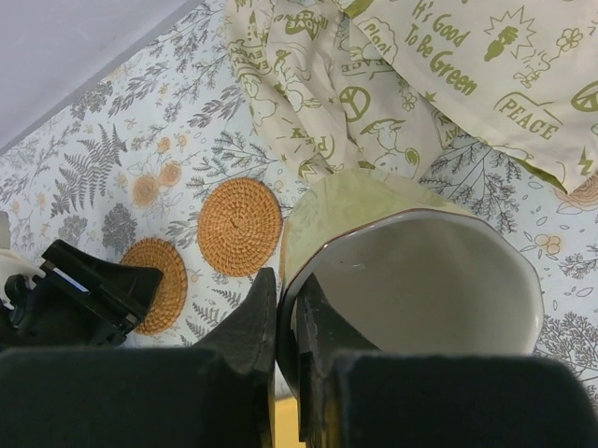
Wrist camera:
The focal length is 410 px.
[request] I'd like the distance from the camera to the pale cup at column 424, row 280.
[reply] Approx. 0.169 metres.
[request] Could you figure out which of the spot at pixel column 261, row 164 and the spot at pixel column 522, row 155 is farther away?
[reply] The spot at pixel column 261, row 164.
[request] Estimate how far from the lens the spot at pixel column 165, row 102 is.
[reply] Approx. 0.478 metres.
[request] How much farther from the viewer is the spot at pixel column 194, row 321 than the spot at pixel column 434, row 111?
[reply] Approx. 0.101 metres.
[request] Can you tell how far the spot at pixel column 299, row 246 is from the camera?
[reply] Approx. 0.128 metres.
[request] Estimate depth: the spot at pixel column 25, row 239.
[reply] Approx. 0.557 metres.
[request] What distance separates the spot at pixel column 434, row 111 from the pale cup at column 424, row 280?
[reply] Approx. 0.196 metres.
